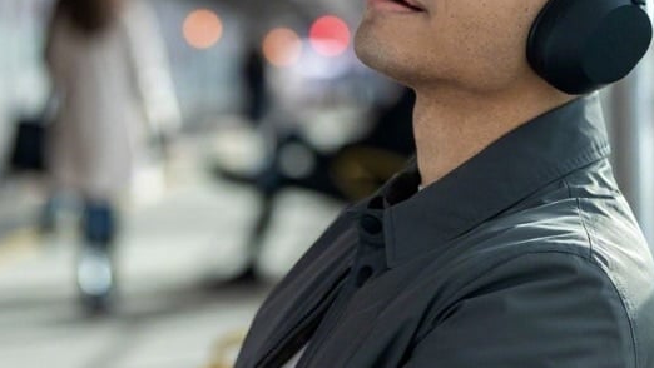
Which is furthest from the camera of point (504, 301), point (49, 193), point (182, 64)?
point (182, 64)

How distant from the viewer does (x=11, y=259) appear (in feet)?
34.8

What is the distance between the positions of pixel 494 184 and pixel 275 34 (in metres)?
42.0

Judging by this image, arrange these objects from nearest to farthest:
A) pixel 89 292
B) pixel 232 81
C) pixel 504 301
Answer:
pixel 504 301
pixel 89 292
pixel 232 81

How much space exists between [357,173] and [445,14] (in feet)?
20.2

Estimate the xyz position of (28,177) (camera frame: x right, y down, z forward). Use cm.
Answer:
(-141, -3, 837)

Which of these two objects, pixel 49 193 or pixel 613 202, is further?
pixel 49 193

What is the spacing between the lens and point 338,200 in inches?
349

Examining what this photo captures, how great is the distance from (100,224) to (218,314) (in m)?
0.71

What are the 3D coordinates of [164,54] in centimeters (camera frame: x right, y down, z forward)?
(-320, -256, 3519)

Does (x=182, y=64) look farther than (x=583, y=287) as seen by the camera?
Yes

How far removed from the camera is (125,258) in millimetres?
10658

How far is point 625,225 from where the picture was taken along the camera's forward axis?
1677mm

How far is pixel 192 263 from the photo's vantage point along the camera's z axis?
410 inches

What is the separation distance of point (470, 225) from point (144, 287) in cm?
763

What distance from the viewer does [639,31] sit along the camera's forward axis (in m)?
1.68

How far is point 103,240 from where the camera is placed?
8317 millimetres

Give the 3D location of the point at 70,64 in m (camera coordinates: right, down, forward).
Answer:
(-1.17, -0.55, 8.13)

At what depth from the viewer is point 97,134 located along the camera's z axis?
8.10 meters

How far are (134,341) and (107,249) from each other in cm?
102

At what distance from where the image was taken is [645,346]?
5.05 feet

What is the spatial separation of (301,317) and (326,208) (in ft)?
38.5

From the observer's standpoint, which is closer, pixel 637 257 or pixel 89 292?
pixel 637 257
